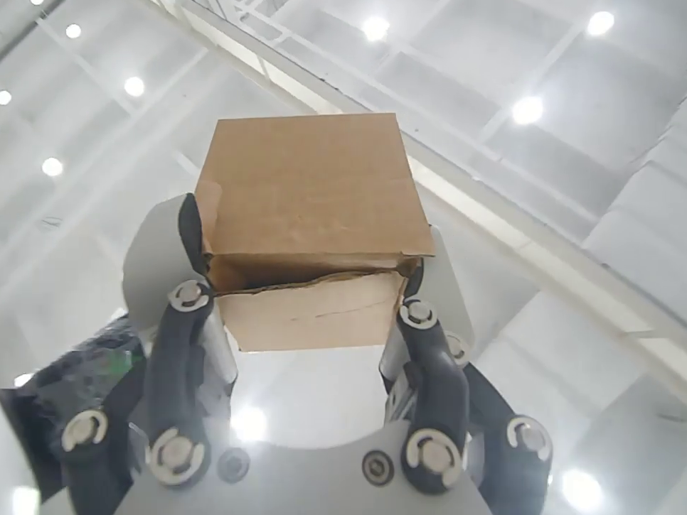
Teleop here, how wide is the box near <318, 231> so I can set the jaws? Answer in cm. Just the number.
7.3

